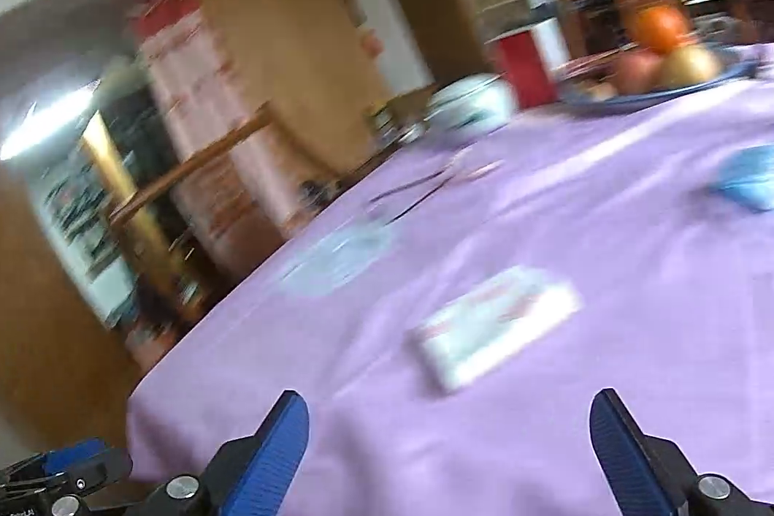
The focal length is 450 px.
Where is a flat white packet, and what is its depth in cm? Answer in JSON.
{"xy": [493, 327], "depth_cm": 28.1}
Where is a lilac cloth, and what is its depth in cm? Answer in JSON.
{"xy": [704, 366], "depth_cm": 20.0}
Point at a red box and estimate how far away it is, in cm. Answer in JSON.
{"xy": [525, 63], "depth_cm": 69.6}
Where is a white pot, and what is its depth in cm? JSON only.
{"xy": [472, 99], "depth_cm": 65.7}
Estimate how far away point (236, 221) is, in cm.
100.2
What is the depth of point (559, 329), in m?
0.266
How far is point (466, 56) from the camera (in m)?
2.379
